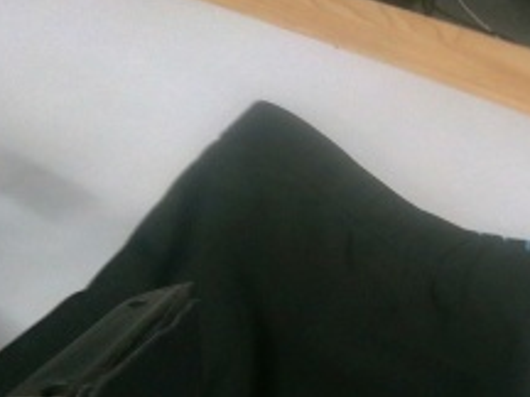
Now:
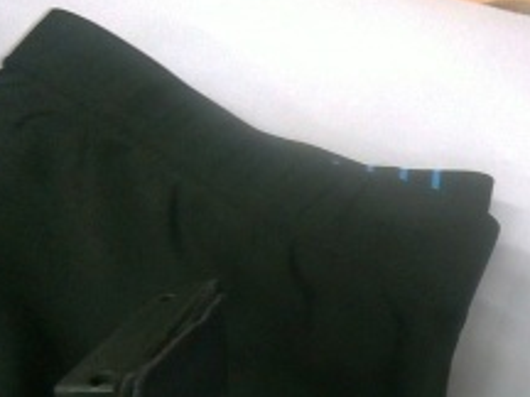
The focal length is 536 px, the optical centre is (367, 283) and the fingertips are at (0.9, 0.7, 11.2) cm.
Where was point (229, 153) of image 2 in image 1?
[388, 213]
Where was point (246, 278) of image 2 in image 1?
[400, 304]
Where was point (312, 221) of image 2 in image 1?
[445, 265]
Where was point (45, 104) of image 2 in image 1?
[257, 166]
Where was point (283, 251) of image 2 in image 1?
[425, 284]
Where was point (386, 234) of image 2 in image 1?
[498, 280]
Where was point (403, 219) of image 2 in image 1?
[505, 269]
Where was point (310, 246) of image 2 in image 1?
[444, 282]
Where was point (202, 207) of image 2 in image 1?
[370, 248]
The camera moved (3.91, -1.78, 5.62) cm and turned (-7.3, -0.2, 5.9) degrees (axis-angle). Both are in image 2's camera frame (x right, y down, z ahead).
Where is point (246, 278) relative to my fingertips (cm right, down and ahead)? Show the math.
Same point in image 1: (400, 304)
Lens distortion: small
Without the rotation = (400, 304) rotated by (7.3, 0.2, -5.9) degrees = (400, 232)
Shift in x = 400 − 246 = 154 px
Pixels from centre = 400 − 367 = 33 px
Depth = (focal length × move right − pixels from centre × move ahead) / shift = (536 × 3.91 − 33 × 5.62) / 154 = (2095.76 − 185.46) / 154 = 1910.3 / 154 = 12.4 cm
Right of the camera = (x − centre x) × depth / focal length = (246 − 367) × 12.4 / 536 = -2.8 cm
Down from the camera = (y − centre y) × depth / focal length = (278 − 283) × 12.4 / 536 = -0.1 cm
From the fingertips = (right, down, depth) − fingertips = (-2.8, -0.1, 12.4) − (0.9, 0.7, 11.2) = (-3.7, -0.8, 1.2) cm
Would the fingertips close on that exact spot? maybe
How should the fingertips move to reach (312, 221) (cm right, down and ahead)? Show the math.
Same point in image 1: (445, 265)
Lens distortion: small
Without the rotation = (445, 265) rotated by (7.3, 0.2, -5.9) degrees = (442, 188)
Shift in x = 442 − 312 = 130 px
Pixels from centre = 442 − 367 = 75 px
Depth = (focal length × move right − pixels from centre × move ahead) / shift = (536 × 3.91 − 75 × 5.62) / 130 = (2095.76 − 421.5) / 130 = 1674.26 / 130 = 12.9 cm
Right of the camera = (x − centre x) × depth / focal length = (312 − 367) × 12.9 / 536 = -1.3 cm
Down from the camera = (y − centre y) × depth / focal length = (221 − 283) × 12.9 / 536 = -1.5 cm
From the fingertips = (right, down, depth) − fingertips = (-1.3, -1.5, 12.9) − (0.9, 0.7, 11.2) = (-2.2, -2.2, 1.7) cm
Would the fingertips close on that exact spot? no
